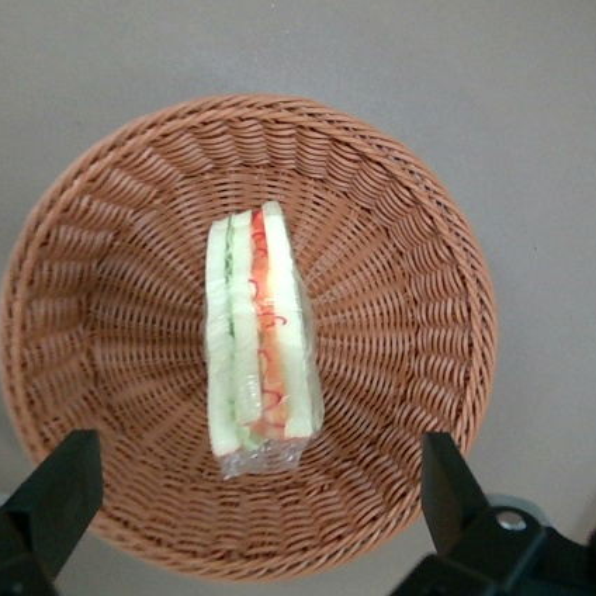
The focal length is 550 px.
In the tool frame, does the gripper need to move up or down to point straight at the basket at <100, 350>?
Go down.
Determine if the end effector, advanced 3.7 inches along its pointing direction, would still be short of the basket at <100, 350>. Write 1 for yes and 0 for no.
1
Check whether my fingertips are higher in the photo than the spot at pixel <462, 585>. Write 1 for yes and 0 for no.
1.
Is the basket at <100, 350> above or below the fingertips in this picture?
The basket at <100, 350> appears above the fingertips in the picture.
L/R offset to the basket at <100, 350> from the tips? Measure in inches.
Just about 4.8 inches left.
